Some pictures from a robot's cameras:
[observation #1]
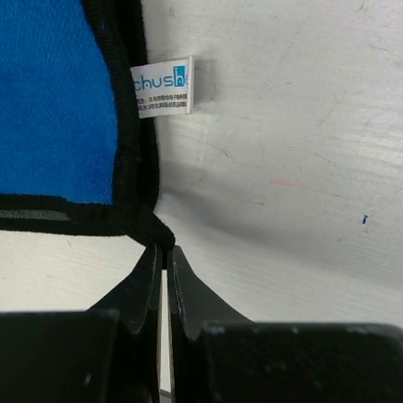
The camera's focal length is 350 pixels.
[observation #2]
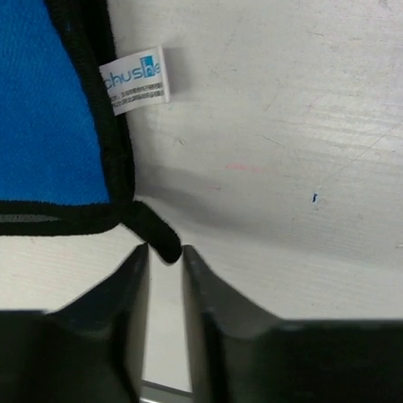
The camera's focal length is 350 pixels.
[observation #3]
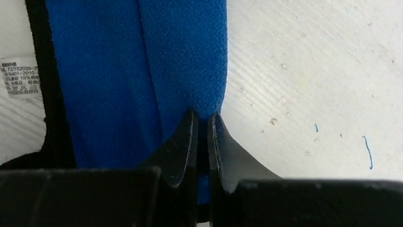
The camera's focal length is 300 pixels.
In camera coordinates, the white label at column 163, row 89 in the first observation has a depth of fourteen centimetres.
